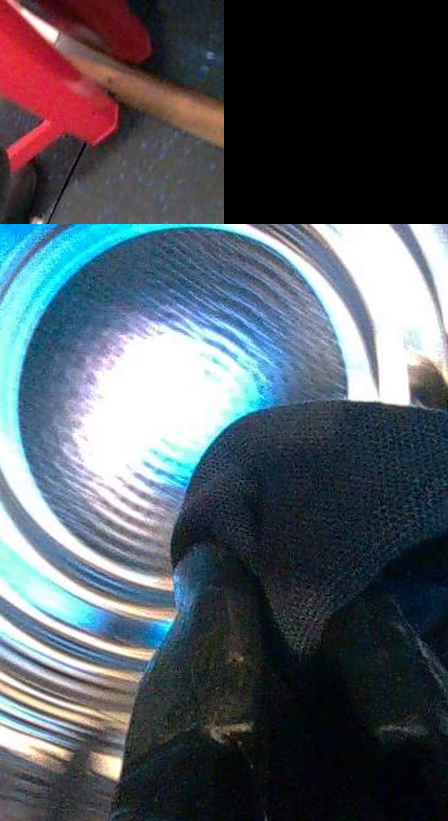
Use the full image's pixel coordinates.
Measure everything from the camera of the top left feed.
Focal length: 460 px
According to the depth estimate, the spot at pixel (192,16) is 0.622 meters from the camera.
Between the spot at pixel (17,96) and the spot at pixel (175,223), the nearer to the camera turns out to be the spot at pixel (17,96).
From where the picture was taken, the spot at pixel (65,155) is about 0.640 meters away.
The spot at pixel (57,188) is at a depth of 0.634 meters.
